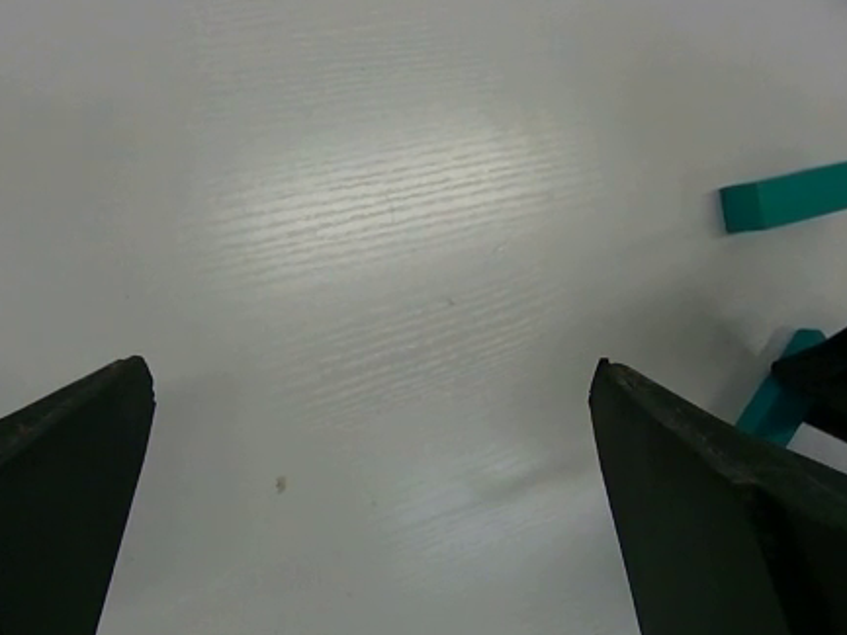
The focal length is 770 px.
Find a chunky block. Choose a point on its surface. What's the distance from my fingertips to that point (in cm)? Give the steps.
Where the fingertips would meet: at (367, 381), depth ≈ 14.9 cm
Chunky block: at (814, 192), depth ≈ 39.2 cm
Ahead = object depth − fingertip depth = 39.2 − 14.9 = 24.3 cm
Right of the fingertips ≈ 21.9 cm
Down from the fingertips ≈ -6.7 cm
Distance = √(ahead² + right² + down²) = √(24.3² + 21.9² + (-6.7)²) = 33.4 cm
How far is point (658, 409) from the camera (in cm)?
11.6
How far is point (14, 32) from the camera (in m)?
0.276
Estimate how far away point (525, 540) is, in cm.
35.5
